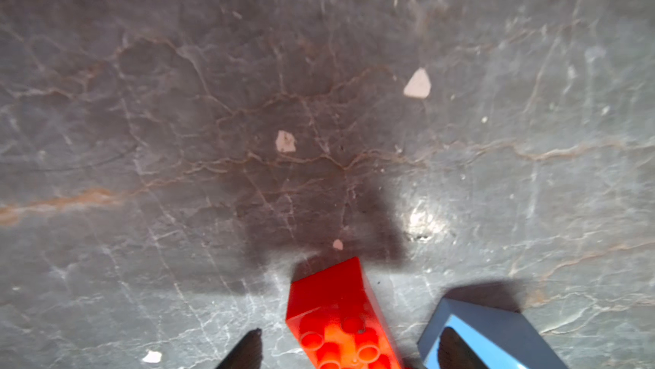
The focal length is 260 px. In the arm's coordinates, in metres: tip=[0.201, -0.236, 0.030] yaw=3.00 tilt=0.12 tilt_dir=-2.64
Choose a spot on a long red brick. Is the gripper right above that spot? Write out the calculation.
Long red brick: pixel (331, 306)
Spot straight below the gripper: (346, 333)
Gap right in the image ≈ -0.006 m
Gap up in the image ≈ 0.012 m
Image right, in the arm's axes = (cos(yaw), sin(yaw)) = (cos(3.00), sin(3.00)) = (-0.990, 0.141)
Image up, in the arm's axes = (-sin(yaw), cos(yaw)) = (-0.141, -0.990)
Move = gap right × image right + gap up × image up = -0.006 × (-0.990, 0.141) + 0.012 × (-0.141, -0.990) = (0.004, -0.013) m
Goal = tip + move = (0.201, -0.236) + (0.004, -0.013) = (0.205, -0.249) m
Distance to move = √(0.004² + (-0.013)²) = 0.014 m
Lined up (within 0.02 m)? 0.014 < 0.02, so yes
